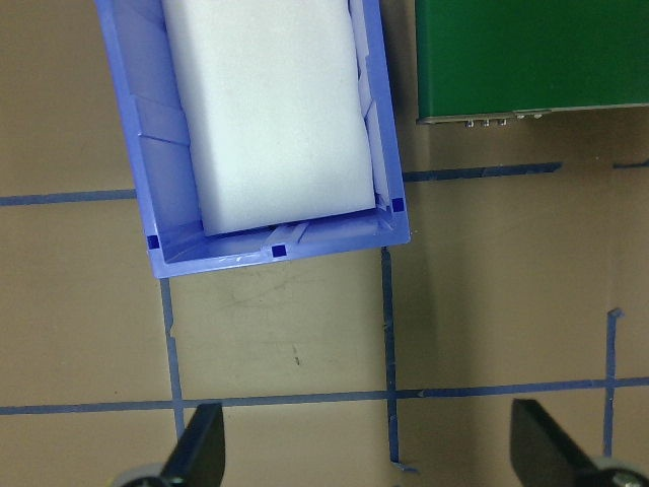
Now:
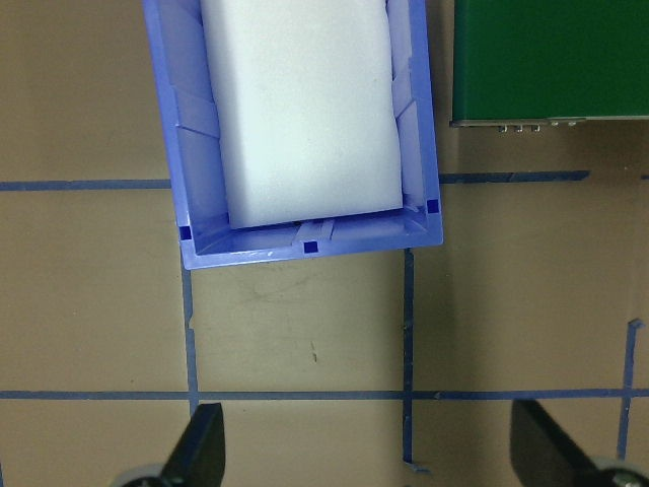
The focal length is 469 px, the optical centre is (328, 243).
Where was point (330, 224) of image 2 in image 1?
[302, 227]
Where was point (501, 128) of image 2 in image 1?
[468, 123]
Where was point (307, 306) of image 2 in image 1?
[287, 310]
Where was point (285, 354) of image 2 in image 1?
[267, 359]
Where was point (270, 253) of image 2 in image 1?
[238, 258]
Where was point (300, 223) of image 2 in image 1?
[275, 227]
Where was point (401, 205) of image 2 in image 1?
[373, 205]
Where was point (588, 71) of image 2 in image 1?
[551, 63]
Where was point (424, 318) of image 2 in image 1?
[404, 316]
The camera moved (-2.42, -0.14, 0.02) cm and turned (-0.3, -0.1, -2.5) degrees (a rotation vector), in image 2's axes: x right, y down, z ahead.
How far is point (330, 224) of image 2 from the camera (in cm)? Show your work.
Match in image 1: (302, 227)
Lens distortion: small
Corrected for the turn = (302, 227) rotated by (0.3, 0.1, 2.5) degrees = (304, 223)
Shift in x = 304 − 330 = -26 px
Pixels from centre = 304 − 328 = -24 px
Depth = (focal length × move right − pixels from centre × move ahead) / shift = (469 × (-2.42) − (-24) × 0.02) / (-26) = (-1134.98 − (-0.48)) / (-26) = -1134.5 / (-26) = 43.6 cm
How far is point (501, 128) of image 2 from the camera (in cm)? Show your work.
Match in image 1: (468, 123)
Lens distortion: small
Corrected for the turn = (468, 123) rotated by (0.3, 0.1, 2.5) degrees = (474, 127)
Shift in x = 474 − 501 = -27 px
Pixels from centre = 474 − 328 = 146 px
Depth = (focal length × move right − pixels from centre × move ahead) / shift = (469 × (-2.42) − 146 × 0.02) / (-27) = (-1134.98 − 2.92) / (-27) = -1137.9 / (-27) = 42.1 cm
